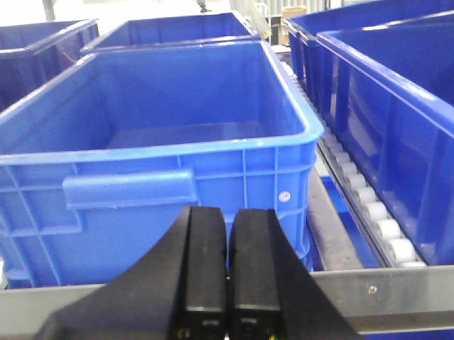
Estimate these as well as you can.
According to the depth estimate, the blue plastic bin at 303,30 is 806 mm from the camera.
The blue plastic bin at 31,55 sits 712 mm from the camera.
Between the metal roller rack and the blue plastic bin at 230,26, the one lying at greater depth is the blue plastic bin.
